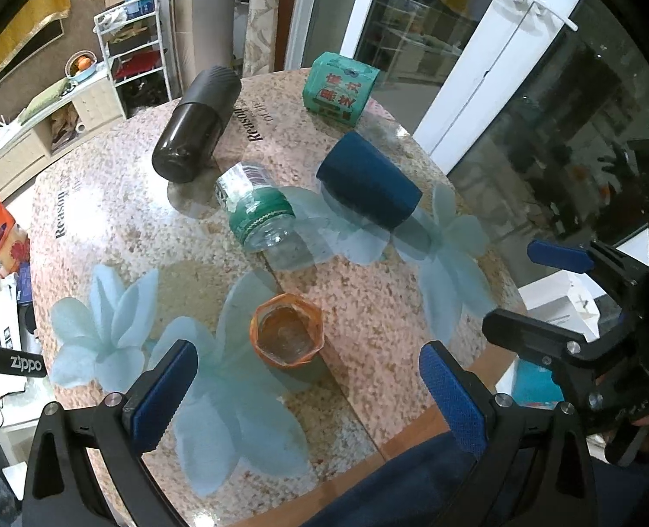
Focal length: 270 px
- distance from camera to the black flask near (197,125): 26 centimetres
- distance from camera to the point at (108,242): 24 centimetres
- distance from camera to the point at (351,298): 29 centimetres
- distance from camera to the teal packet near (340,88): 32 centimetres
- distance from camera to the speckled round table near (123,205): 27 centimetres
